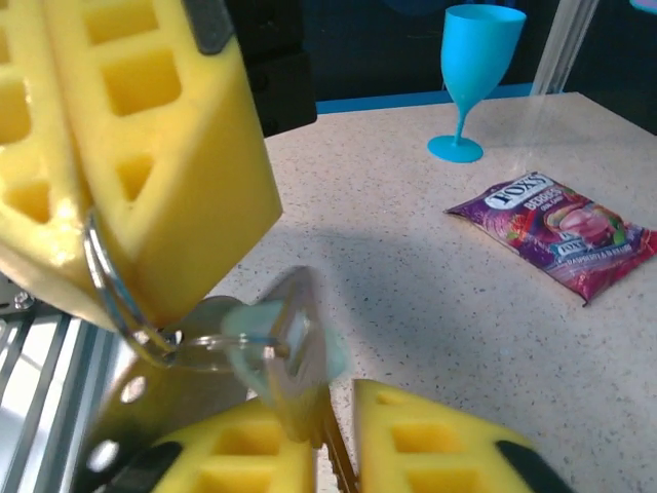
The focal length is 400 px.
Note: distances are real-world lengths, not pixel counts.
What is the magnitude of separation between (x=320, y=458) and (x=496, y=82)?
0.442 metres

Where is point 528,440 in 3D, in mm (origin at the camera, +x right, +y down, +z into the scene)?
(130, 125, 262)

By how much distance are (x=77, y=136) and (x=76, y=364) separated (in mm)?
315

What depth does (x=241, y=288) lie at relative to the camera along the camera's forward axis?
35.8 cm

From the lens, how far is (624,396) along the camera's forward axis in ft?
0.932

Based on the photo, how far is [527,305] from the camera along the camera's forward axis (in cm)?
34.6

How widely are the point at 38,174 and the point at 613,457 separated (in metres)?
0.330

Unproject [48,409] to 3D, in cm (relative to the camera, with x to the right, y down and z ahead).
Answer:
(-19.5, 11.0, 27.5)

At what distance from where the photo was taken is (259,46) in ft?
0.357

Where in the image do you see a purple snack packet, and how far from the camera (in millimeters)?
(559, 231), 375 millimeters

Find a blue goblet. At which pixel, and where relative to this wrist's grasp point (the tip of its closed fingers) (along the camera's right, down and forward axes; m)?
(475, 63), offset (0.160, -0.242, 0.349)

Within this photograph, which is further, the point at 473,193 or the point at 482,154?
the point at 482,154

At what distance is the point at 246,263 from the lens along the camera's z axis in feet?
1.256

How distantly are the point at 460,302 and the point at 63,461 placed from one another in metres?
0.312

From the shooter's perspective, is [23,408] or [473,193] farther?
[473,193]

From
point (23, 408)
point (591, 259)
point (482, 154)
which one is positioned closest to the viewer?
point (23, 408)

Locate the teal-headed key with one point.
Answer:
(292, 343)

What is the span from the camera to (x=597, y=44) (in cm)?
66.6

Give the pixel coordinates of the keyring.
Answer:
[111,283]

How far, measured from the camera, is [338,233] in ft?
1.365

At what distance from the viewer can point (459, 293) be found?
0.357 metres
